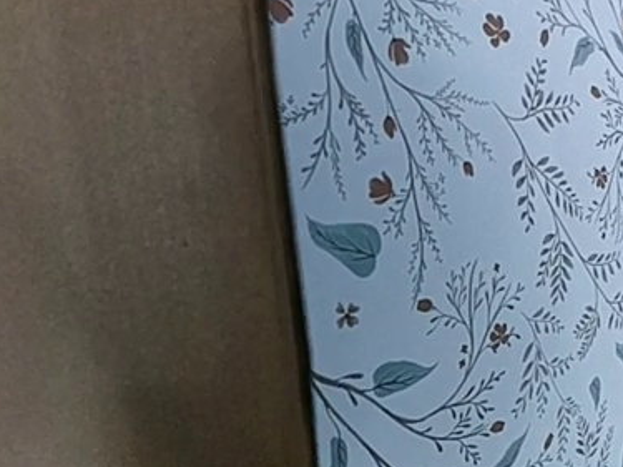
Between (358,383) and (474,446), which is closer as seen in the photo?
(358,383)

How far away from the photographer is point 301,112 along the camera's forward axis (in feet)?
0.643

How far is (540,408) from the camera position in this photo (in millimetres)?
275

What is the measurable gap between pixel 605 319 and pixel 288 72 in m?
0.234

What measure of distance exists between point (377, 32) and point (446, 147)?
0.181ft

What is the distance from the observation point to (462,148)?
0.234m

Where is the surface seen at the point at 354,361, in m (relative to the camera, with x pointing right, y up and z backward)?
(0.017, -0.049, -0.214)

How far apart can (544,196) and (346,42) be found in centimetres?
12.8

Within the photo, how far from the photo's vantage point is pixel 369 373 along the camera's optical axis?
0.713ft

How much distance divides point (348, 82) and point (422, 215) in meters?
0.061

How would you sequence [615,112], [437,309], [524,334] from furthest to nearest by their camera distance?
[615,112], [524,334], [437,309]

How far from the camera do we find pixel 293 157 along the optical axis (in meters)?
0.195

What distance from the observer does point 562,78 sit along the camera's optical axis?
26.6 centimetres

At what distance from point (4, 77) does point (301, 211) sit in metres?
0.108

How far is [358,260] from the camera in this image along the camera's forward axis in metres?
0.211

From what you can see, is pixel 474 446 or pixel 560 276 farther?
pixel 560 276

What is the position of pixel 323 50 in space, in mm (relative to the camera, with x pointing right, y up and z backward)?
(4, 66, -199)

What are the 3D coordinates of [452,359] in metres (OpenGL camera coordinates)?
(0.062, -0.055, -0.239)

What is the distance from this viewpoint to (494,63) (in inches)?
9.49

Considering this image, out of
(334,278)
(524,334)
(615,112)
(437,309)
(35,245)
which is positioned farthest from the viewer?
(615,112)

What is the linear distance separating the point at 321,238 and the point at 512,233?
10.2 centimetres

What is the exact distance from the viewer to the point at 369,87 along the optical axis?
0.688 ft

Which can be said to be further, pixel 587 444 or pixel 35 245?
pixel 587 444
